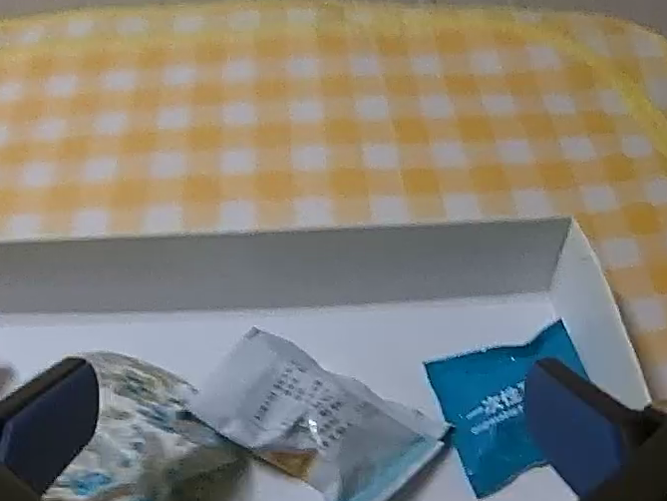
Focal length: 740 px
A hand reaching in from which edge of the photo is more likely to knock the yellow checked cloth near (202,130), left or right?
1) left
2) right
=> 1
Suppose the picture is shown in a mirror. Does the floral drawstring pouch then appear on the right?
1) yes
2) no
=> 1
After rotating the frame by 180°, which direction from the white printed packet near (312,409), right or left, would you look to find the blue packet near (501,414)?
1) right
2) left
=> 2
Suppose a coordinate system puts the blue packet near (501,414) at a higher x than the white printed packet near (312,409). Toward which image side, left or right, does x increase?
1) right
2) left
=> 1
